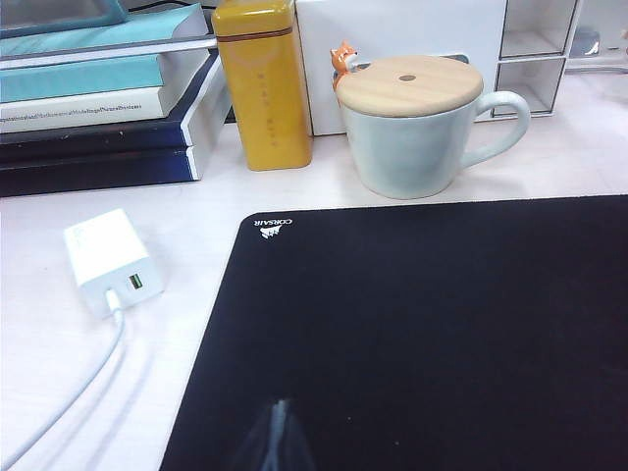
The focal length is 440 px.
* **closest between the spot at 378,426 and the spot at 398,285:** The spot at 378,426.
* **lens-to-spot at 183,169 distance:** 40 cm.
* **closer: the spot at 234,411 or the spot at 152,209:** The spot at 234,411.
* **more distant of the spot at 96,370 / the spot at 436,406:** The spot at 96,370.
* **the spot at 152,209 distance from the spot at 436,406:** 28 cm.
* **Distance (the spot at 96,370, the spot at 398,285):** 18 cm.
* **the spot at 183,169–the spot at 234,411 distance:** 24 cm.
